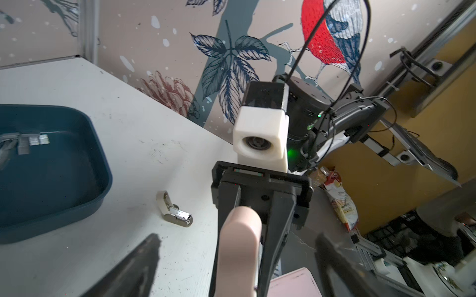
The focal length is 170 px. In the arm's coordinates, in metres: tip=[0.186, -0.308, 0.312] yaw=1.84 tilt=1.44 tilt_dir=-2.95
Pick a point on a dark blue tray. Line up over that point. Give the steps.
Dark blue tray: pixel (55, 182)
Where the gripper would land: (235, 241)
Error right in the picture ≈ -0.240 m
Error up in the picture ≈ 0.181 m
Picture right, in the arm's axes = (cos(yaw), sin(yaw)) = (cos(1.84), sin(1.84)) = (-0.266, 0.964)
Picture up, in the arm's axes = (-sin(yaw), cos(yaw)) = (-0.964, -0.266)
Move = error right × picture right + error up × picture up = -0.240 × (-0.266, 0.964) + 0.181 × (-0.964, -0.266) = (-0.111, -0.280) m
Goal = tip + move = (0.186, -0.308) + (-0.111, -0.280) = (0.075, -0.588) m
Length of the move = √((-0.111)² + (-0.280)²) = 0.301 m
Lined up before moving (within 0.02 m)? 0.301 ≥ 0.02, so no
